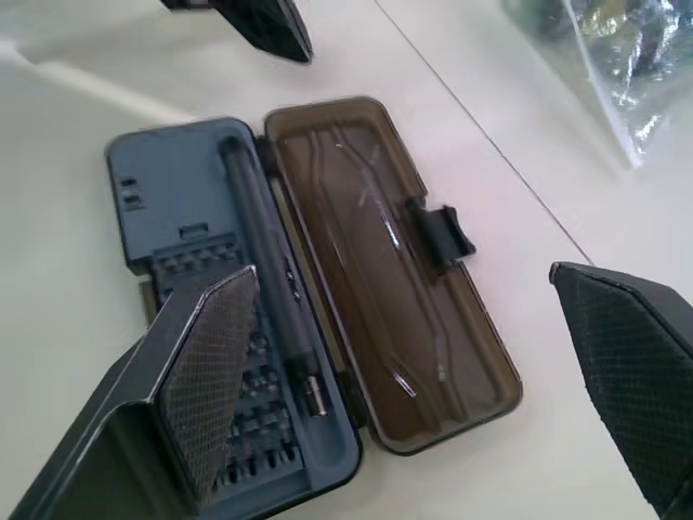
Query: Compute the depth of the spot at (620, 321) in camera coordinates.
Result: Approx. 7.6 centimeters
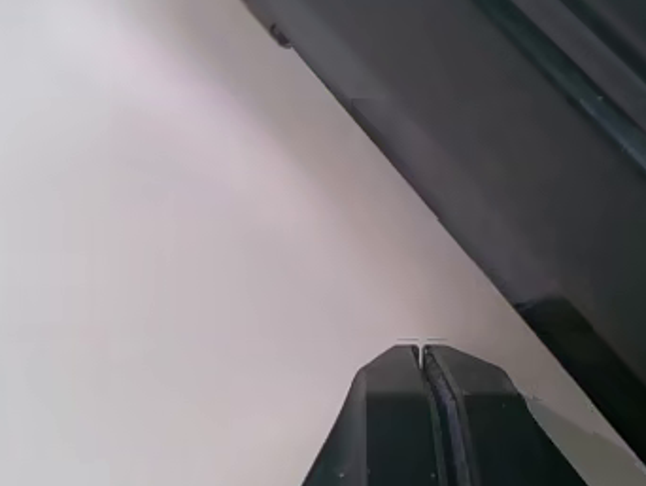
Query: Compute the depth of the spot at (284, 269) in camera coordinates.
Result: Approx. 11.1 centimeters
